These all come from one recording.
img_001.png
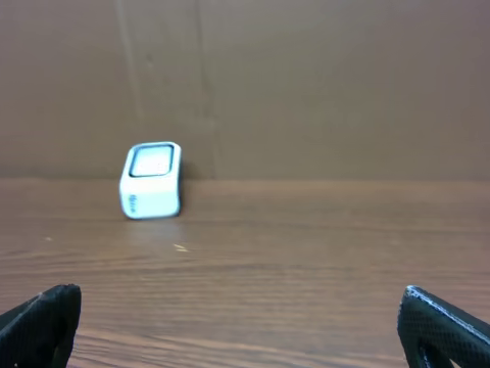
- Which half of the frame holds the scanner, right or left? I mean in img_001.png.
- left
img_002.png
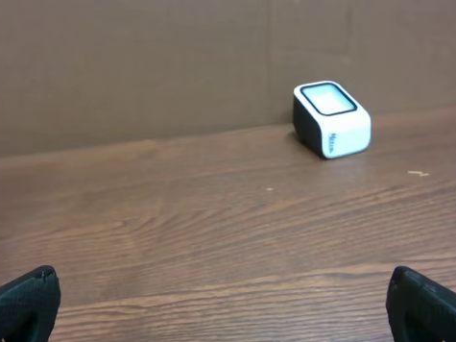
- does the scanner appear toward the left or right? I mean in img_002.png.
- right
